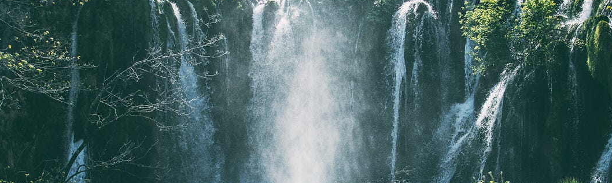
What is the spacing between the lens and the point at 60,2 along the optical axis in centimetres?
2650

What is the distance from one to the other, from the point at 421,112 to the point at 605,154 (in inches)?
333

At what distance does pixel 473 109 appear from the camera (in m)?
27.0

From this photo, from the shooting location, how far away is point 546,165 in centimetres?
2332

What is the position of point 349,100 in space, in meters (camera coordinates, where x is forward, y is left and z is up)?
(29.87, -2.03, -0.44)

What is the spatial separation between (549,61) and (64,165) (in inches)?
765

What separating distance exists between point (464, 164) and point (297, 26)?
10.9 meters

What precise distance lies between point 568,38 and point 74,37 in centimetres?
2008

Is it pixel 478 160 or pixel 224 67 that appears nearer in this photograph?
pixel 478 160

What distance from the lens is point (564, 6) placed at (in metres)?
27.3

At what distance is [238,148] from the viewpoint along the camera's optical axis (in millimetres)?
28976

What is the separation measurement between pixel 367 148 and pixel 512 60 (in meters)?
7.53

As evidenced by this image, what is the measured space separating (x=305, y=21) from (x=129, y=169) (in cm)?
1063

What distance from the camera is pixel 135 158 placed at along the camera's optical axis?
2658 cm

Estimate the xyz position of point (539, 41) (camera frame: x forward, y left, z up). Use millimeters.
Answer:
(24907, -9353, 2021)

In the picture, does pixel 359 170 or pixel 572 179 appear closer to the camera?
pixel 572 179

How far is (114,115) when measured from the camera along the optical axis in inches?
1075

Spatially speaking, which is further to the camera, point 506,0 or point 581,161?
point 506,0

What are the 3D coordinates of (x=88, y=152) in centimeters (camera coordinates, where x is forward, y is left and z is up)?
(2669, 879, -248)

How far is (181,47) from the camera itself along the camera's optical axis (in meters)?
29.0

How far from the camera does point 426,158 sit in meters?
27.3
